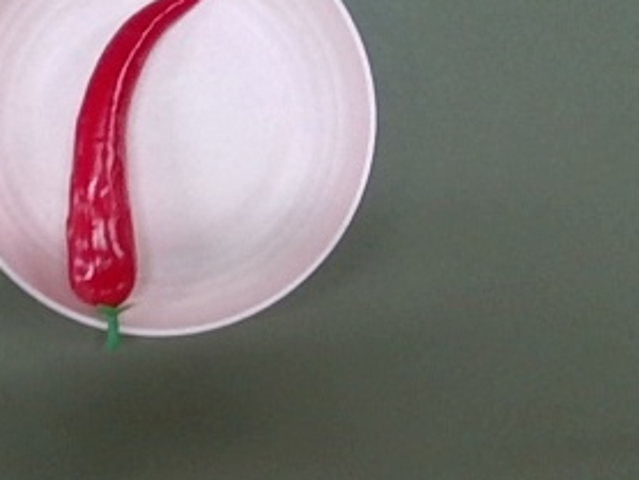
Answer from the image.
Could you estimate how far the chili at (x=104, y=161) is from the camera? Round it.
0.40 m
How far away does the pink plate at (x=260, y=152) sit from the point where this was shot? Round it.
0.43 m
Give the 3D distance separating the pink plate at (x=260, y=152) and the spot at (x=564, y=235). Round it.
0.16 m
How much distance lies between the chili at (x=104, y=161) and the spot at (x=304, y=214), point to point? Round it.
0.10 m
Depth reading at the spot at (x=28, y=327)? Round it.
0.42 m
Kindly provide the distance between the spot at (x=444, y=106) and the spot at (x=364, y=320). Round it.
0.11 m
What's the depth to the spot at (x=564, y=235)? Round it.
0.46 m
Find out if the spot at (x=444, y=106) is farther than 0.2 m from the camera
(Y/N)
Y
